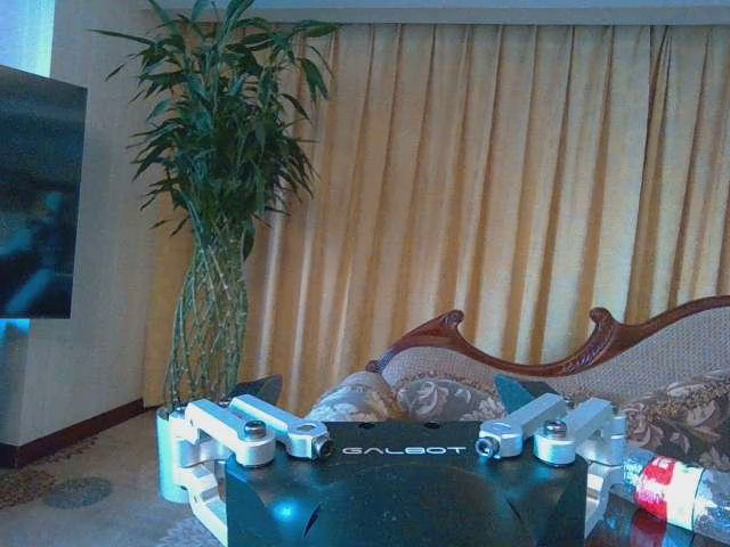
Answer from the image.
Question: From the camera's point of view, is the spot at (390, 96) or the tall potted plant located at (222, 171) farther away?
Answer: The spot at (390, 96) is the farther one.

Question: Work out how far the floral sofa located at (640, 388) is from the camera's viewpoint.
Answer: It's about 1.6 m away.

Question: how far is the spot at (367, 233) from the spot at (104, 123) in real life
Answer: My estimate is 1.4 m.

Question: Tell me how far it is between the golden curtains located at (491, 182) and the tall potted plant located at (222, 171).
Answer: About 1.3 m apart.

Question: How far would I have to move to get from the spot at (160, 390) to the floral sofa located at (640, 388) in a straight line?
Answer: Straight line: 2.5 m.

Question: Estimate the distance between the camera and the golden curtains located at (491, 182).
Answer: Its depth is about 2.3 m.

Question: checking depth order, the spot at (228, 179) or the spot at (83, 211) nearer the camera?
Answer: The spot at (228, 179), it seems.

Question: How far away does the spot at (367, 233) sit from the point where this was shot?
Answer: 2.5 m, roughly.

